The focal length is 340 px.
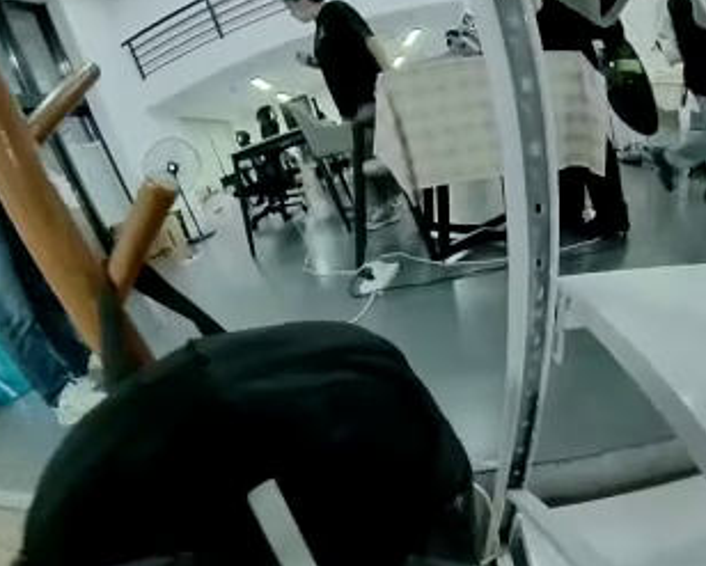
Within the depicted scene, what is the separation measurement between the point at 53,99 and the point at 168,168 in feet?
16.903

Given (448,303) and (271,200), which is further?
(271,200)

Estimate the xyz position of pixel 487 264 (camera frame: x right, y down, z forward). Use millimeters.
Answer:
(541, -87, 1431)

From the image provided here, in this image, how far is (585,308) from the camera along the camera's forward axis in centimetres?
34.0

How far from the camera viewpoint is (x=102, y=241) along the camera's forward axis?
377.0 cm

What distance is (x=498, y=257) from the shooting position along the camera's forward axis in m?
1.473

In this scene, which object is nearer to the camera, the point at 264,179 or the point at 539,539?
the point at 539,539

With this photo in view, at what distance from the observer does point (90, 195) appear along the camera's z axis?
3.817 meters

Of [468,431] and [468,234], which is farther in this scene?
[468,234]

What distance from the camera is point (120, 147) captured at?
4414 millimetres

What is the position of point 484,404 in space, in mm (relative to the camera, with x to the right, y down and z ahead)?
(304, 257, 736)

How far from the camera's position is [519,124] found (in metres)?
0.308

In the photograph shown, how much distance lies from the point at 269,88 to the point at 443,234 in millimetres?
4912

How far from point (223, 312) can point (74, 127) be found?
4.512 metres

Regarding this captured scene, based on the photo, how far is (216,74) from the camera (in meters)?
5.089

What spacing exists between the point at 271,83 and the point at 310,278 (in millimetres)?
4715

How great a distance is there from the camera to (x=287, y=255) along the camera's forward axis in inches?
90.83

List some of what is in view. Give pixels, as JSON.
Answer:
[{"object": "backpack", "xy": [241, 468]}]
